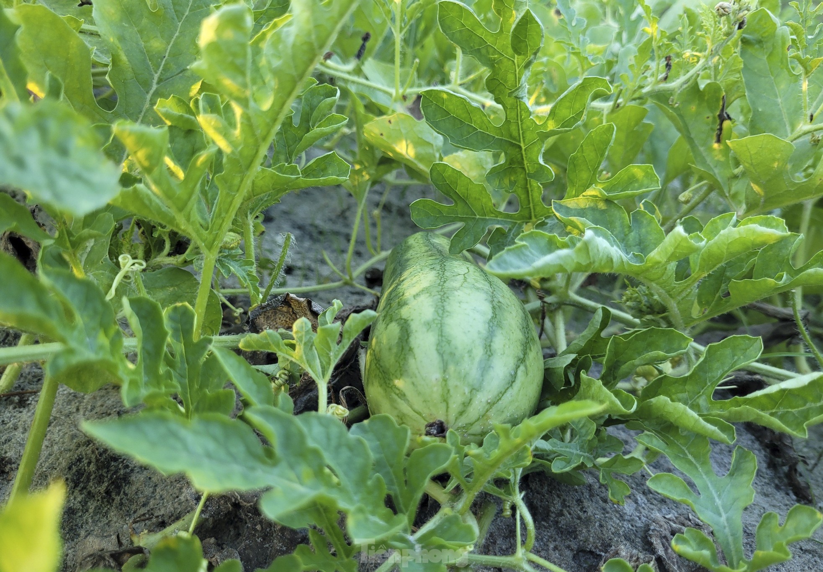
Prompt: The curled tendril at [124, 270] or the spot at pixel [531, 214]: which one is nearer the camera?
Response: the curled tendril at [124, 270]

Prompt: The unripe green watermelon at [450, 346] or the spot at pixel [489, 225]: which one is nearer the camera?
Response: the unripe green watermelon at [450, 346]

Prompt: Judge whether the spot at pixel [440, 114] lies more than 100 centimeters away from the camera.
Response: no

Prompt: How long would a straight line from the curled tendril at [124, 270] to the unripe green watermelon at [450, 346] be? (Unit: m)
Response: 0.281 meters

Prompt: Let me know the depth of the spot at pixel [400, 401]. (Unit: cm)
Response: 72.1 centimeters

